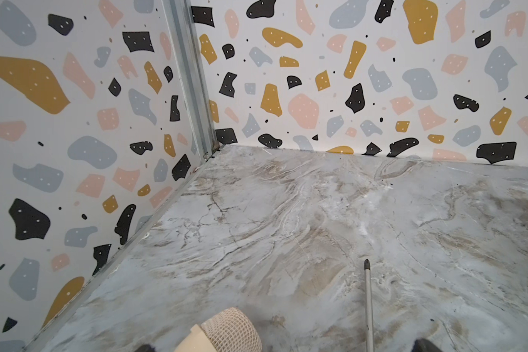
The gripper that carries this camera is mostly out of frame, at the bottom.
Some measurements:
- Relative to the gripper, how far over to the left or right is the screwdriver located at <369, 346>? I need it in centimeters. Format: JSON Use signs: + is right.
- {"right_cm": 6.6}
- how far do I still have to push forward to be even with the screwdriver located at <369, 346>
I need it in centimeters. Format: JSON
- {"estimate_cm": 7.1}
